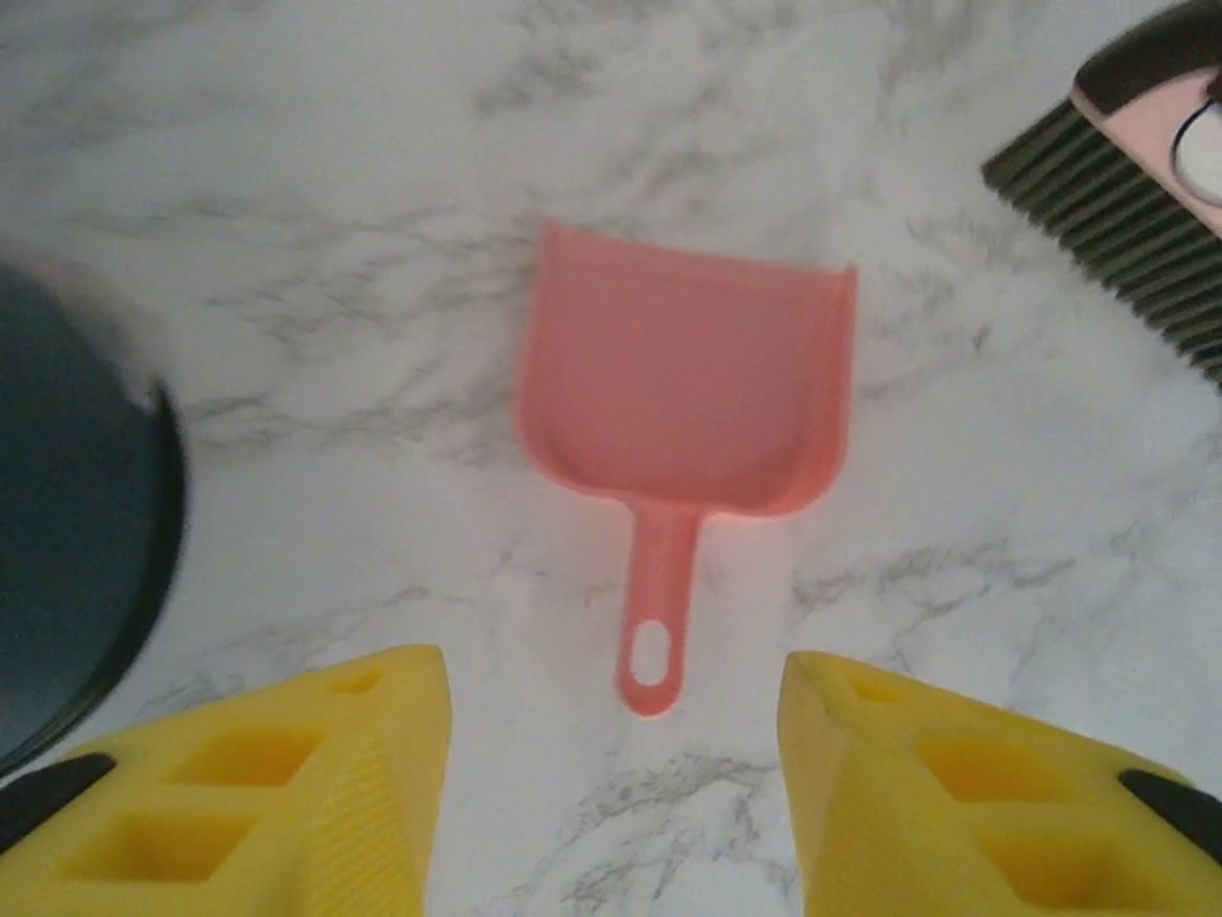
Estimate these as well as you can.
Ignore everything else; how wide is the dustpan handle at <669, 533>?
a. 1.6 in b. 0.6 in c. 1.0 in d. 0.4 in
c

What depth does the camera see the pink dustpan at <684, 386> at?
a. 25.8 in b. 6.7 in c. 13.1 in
c

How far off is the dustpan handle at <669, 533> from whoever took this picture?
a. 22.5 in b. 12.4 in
b

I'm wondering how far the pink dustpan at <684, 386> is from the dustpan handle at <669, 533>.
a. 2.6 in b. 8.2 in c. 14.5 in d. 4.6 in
a

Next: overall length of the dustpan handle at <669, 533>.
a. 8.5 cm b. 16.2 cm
a

